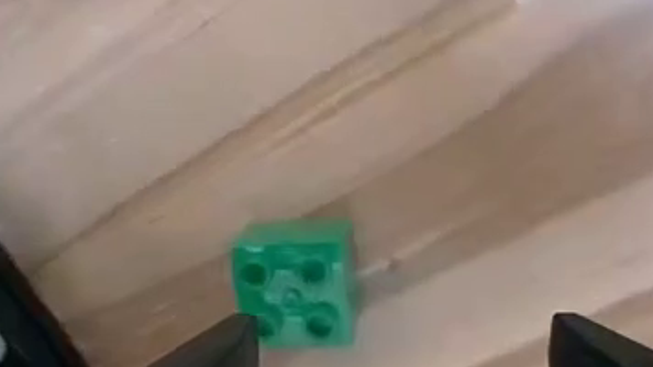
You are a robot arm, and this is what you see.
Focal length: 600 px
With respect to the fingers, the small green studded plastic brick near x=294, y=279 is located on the left.
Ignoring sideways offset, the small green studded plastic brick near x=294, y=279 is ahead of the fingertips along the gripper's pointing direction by 5 centimeters.
